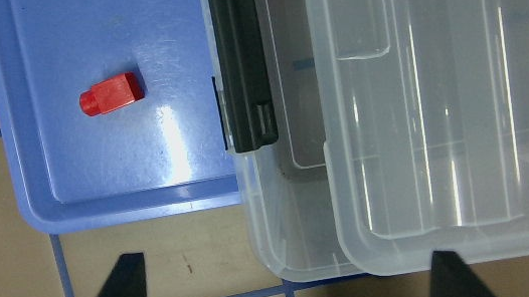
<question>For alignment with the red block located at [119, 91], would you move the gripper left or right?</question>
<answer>left</answer>
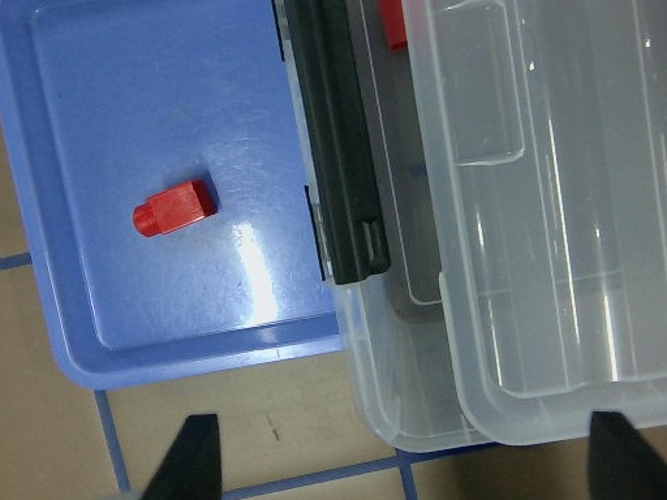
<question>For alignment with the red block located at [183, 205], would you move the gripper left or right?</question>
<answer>left</answer>
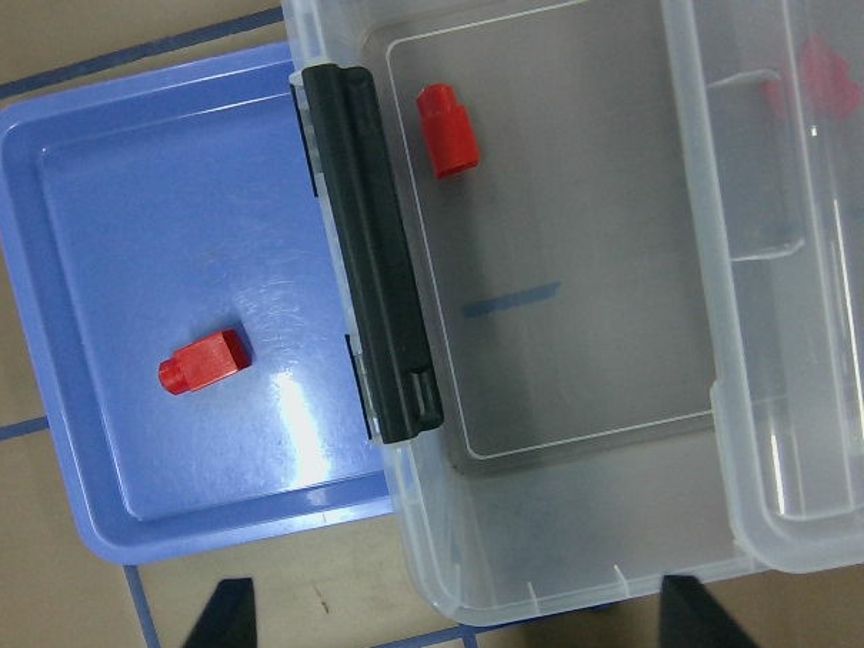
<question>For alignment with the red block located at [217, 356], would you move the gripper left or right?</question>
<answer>left</answer>
